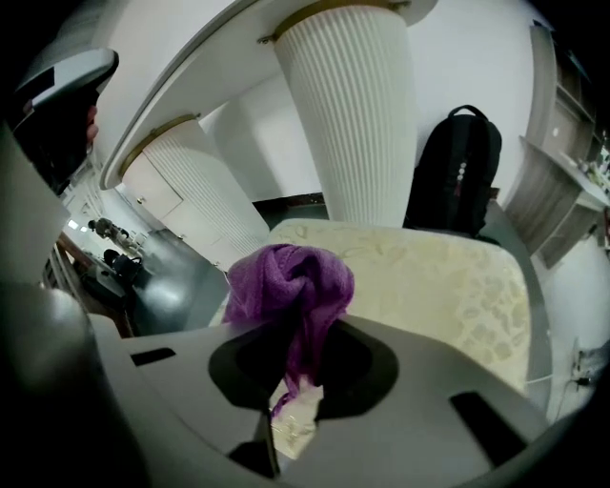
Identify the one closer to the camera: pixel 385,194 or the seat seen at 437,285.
The seat seen at 437,285
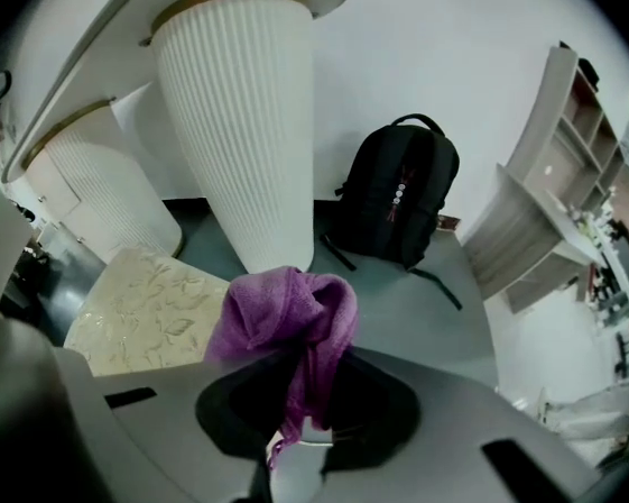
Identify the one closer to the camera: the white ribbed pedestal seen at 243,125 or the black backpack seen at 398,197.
The white ribbed pedestal
